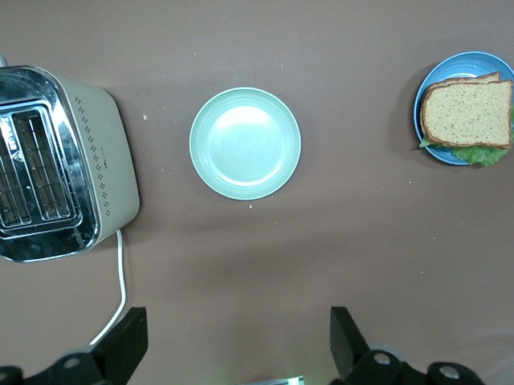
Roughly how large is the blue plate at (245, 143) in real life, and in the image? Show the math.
Physical size ≈ 19.9 cm
Edges: (245, 87), (245, 199)
Size in pixels = 199 - 87 = 112 px
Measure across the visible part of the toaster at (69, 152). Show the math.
Physical size ≈ 23.7 cm
Edges: (69, 79), (69, 255)
Size in pixels = 255 - 79 = 176 px
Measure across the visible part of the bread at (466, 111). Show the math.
Physical size ≈ 11.5 cm
Edges: (465, 146), (467, 81)
Size in pixels = sqrt((467 - 465)^2 + (146 - 81)^2) = 65 px
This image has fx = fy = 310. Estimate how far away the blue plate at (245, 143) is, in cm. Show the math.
Depth = focal length * physical size / size in pixels = 310 * 19.9 / 112 = 55.1 cm
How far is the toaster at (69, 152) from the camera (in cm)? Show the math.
Depth = focal length * physical size / size in pixels = 310 * 23.7 / 176 = 41.7 cm
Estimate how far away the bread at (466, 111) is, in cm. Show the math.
Depth = focal length * physical size / size in pixels = 310 * 11.5 / 65 = 54.8 cm
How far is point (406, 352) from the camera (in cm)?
67.1
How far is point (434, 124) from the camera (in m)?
0.55
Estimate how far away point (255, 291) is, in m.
0.63
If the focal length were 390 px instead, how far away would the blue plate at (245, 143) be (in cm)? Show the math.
Depth = focal length * physical size / size in pixels = 390 * 19.9 / 112 = 69.3 cm
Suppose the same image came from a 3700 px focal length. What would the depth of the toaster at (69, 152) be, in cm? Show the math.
Depth = focal length * physical size / size in pixels = 3700 * 23.7 / 176 = 498.2 cm
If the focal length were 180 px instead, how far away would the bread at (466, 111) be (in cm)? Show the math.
Depth = focal length * physical size / size in pixels = 180 * 11.5 / 65 = 31.8 cm
